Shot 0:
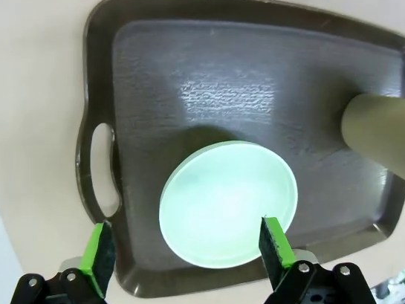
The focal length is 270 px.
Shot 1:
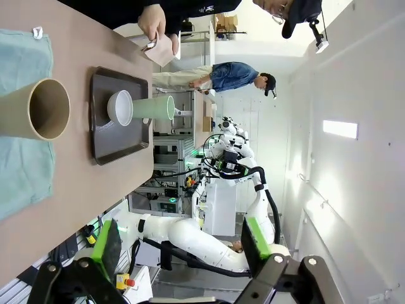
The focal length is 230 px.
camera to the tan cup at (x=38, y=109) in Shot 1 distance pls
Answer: I'd estimate 31.4 centimetres.
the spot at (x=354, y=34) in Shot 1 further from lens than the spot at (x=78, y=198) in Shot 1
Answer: yes
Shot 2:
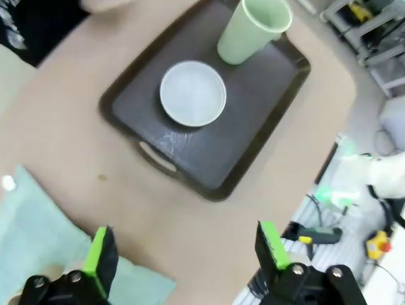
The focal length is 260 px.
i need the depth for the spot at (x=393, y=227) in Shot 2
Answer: Roughly 75.9 centimetres.
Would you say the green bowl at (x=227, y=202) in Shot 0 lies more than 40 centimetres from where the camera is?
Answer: no
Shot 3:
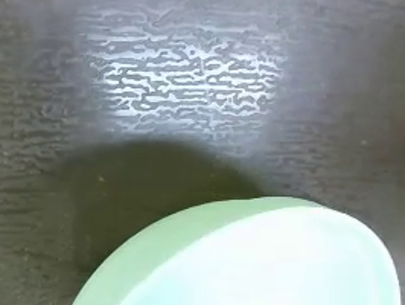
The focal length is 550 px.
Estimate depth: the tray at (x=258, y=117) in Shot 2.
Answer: The camera is 51.4 centimetres from the tray at (x=258, y=117) in Shot 2.
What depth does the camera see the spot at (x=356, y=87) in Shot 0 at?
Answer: Roughly 26.2 centimetres.
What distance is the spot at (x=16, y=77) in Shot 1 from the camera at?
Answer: 32.4 centimetres.
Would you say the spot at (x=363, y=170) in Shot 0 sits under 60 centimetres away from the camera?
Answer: yes
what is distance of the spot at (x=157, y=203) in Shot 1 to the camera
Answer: I'd estimate 346.2 centimetres.
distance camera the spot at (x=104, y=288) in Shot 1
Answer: Its depth is about 7.8 centimetres.
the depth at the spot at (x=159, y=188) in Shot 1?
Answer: 257.3 centimetres, roughly.
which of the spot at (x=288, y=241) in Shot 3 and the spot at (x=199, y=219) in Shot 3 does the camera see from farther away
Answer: I think the spot at (x=288, y=241) in Shot 3.
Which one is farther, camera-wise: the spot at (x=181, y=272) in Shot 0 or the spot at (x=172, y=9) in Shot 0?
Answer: It's the spot at (x=181, y=272) in Shot 0.
